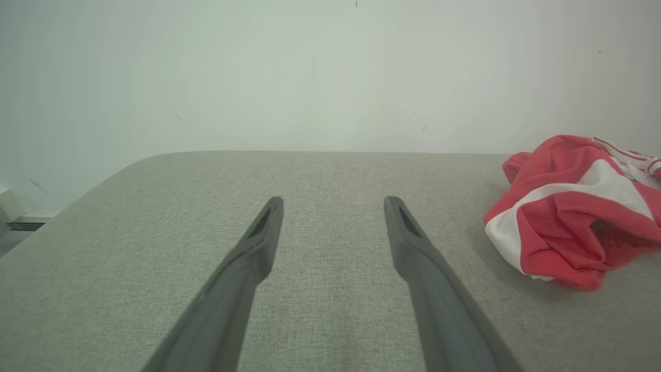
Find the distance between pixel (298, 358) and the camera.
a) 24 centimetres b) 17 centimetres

b) 17 centimetres

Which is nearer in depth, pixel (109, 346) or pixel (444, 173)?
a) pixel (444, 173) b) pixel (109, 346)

b) pixel (109, 346)

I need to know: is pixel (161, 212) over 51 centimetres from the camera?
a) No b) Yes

a) No

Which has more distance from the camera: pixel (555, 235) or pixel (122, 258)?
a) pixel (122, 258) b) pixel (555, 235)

a) pixel (122, 258)

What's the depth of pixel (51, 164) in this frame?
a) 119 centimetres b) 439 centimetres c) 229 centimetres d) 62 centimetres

d) 62 centimetres

